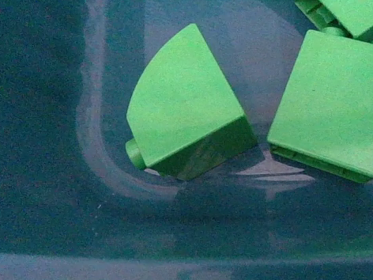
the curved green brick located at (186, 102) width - 29 millimetres
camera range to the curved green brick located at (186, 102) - 81 millimetres
